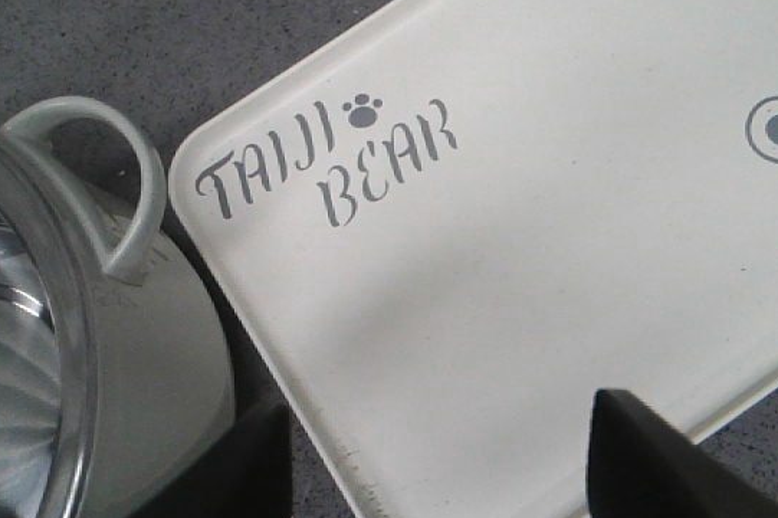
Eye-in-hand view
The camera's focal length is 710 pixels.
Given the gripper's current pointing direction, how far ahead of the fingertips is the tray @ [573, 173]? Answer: 0.248 m
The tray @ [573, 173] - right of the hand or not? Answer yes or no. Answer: Yes
